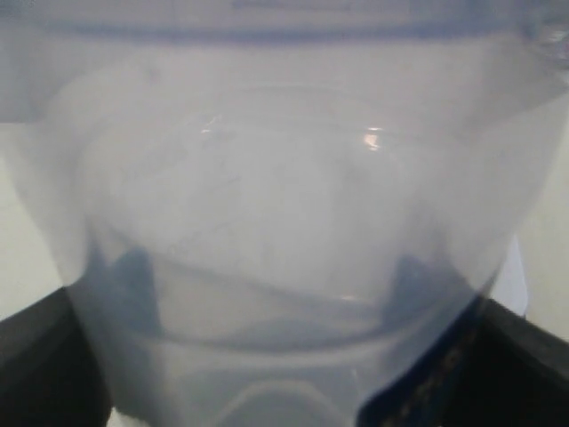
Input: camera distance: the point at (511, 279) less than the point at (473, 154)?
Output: Yes
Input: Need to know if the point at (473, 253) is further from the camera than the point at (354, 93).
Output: No
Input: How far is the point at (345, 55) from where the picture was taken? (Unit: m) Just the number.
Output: 0.328
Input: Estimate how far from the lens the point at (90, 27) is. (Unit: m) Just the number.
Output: 0.312
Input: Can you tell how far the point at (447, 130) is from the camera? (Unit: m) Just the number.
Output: 0.305
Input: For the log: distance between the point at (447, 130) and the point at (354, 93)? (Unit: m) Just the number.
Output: 0.070
